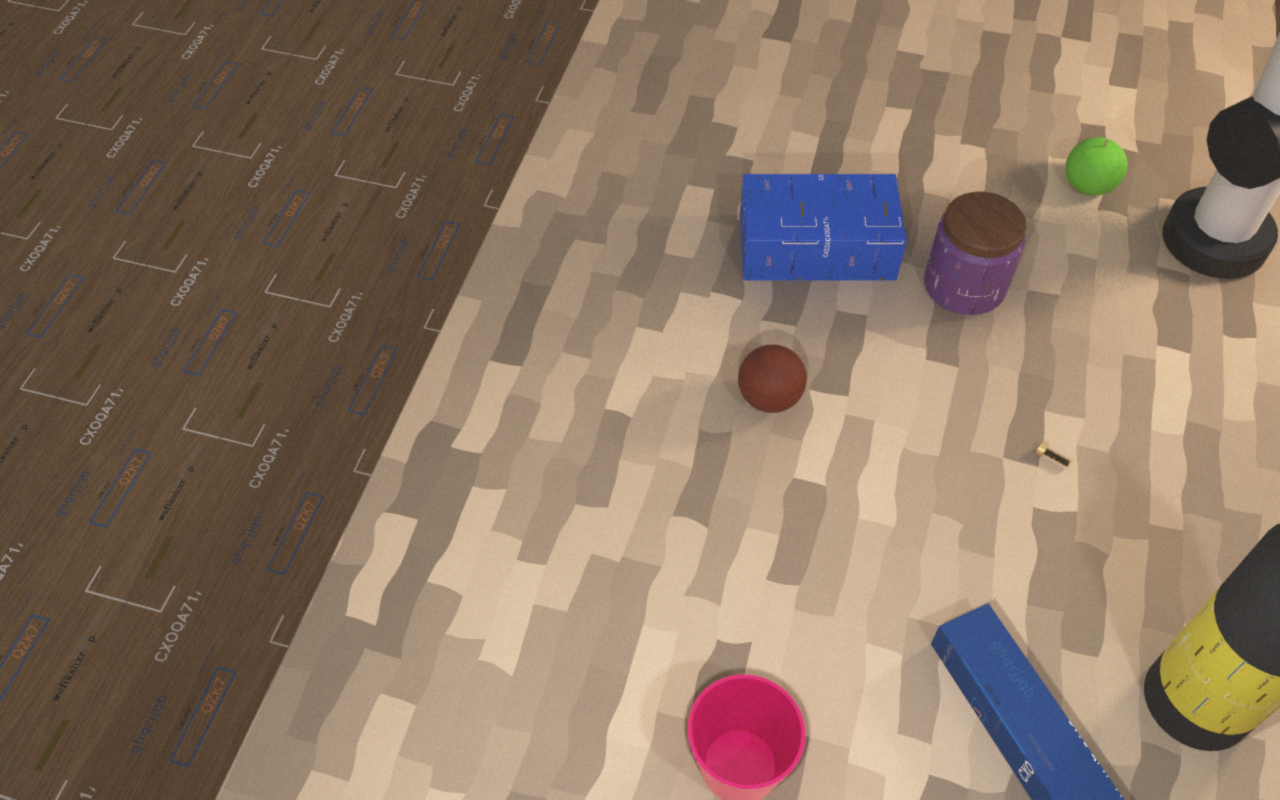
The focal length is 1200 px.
How far does the cup at (745,736) lie from the point of view of this shot? Tell me briefly.
=> Depth: 0.994 m.
What's the camera depth reading for the bolt at (1050,453)? Tell me briefly.
=> I'd estimate 1.145 m.
What's the spatial distance between the ball at (772,378) and the box at (821,227)? Tell me briefly.
=> Looks like 0.201 m.
By what amount is the box at (821,227) deeper than point (392,729)? Tell me briefly.
=> Close to 0.238 m.
Is it point (932,261) or point (144,702) that's farther from the camera? Tell me briefly.
=> Point (144,702), it's more distant.
Quick one: point (1196,160) or the ball at (772,378), which is farther out from the camera? Tell me briefly.
=> Point (1196,160) is farther.
Can you see whether point (934,115) or point (1172,616) is farther from the camera? Tell me briefly.
=> Looks like point (934,115).
